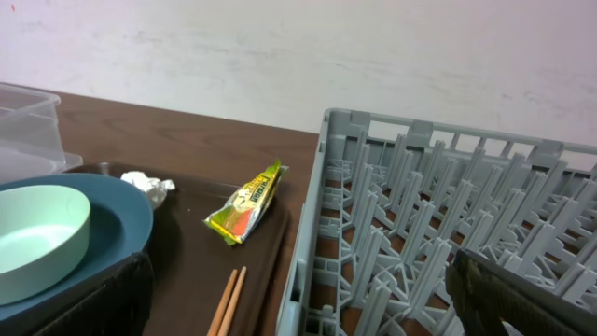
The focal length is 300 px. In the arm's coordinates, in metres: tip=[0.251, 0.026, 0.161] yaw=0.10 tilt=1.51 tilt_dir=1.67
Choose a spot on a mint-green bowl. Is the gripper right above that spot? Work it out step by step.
Mint-green bowl: pixel (44, 210)
Going straight down, the gripper lands: below the image
Offset right in the image ≈ -0.247 m
Offset up in the image ≈ 0.177 m
Image right, in the arm's axes = (cos(yaw), sin(yaw)) = (cos(0.10), sin(0.10)) = (0.995, 0.100)
Image up, in the arm's axes = (-sin(yaw), cos(yaw)) = (-0.100, 0.995)
Move = offset right × image right + offset up × image up = -0.247 × (0.995, 0.100) + 0.177 × (-0.100, 0.995) = (-0.263, 0.151) m
Target = tip + move = (0.251, 0.026) + (-0.263, 0.151) = (-0.012, 0.177) m
Distance to move = √((-0.263)² + 0.151²) = 0.303 m
Lined up (within 0.02 m)? 0.303 ≥ 0.02, so no
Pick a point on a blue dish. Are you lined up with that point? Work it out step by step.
Blue dish: pixel (121, 220)
Going straight down, the gripper lands: below the image
Offset right in the image ≈ -0.174 m
Offset up in the image ≈ 0.183 m
Image right, in the arm's axes = (cos(yaw), sin(yaw)) = (cos(0.10), sin(0.10)) = (0.995, 0.100)
Image up, in the arm's axes = (-sin(yaw), cos(yaw)) = (-0.100, 0.995)
Move = offset right × image right + offset up × image up = -0.174 × (0.995, 0.100) + 0.183 × (-0.100, 0.995) = (-0.191, 0.165) m
Target = tip + move = (0.251, 0.026) + (-0.191, 0.165) = (0.060, 0.191) m
Distance to move = √((-0.191)² + 0.165²) = 0.252 m
Lined up (within 0.02 m)? 0.252 ≥ 0.02, so no
